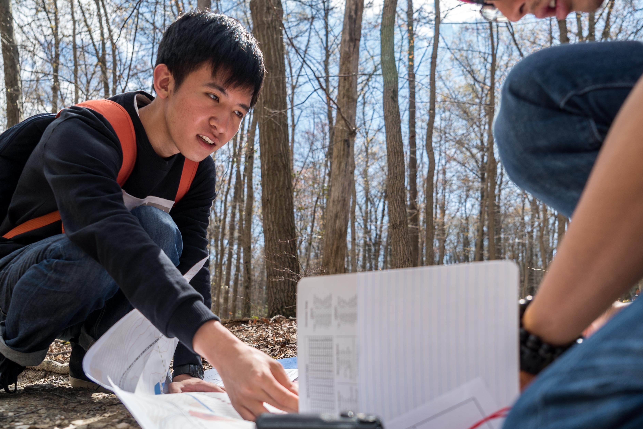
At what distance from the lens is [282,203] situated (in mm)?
4766

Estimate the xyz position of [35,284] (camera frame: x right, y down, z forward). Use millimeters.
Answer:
(-884, 215, 1383)

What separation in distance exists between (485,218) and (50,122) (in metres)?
17.5

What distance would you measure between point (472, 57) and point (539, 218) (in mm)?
5707

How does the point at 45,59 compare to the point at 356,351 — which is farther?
the point at 45,59

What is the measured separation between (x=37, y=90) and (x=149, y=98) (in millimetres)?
10441

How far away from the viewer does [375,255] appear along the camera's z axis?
20.8m

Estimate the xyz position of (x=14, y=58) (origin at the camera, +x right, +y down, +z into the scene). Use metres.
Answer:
(-4.72, -2.40, 6.86)

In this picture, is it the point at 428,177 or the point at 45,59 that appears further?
the point at 428,177

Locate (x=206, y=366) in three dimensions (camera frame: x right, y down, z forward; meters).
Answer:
(-0.56, 0.74, 2.19)

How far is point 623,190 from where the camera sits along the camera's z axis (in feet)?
1.59

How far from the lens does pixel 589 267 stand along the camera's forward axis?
0.52 metres

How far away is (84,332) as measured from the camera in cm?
169

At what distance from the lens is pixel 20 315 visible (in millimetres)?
1426

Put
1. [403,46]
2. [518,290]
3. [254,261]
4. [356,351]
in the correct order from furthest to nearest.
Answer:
[254,261]
[403,46]
[356,351]
[518,290]

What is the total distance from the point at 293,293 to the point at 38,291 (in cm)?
330

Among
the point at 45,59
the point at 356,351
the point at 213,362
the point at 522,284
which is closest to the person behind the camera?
the point at 356,351

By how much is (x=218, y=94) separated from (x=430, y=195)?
1007 cm

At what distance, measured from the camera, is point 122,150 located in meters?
1.49

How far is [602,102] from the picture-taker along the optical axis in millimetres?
729

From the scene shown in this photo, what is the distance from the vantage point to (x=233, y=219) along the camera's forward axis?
1478 cm

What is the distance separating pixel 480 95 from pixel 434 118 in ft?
14.1

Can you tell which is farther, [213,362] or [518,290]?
[213,362]
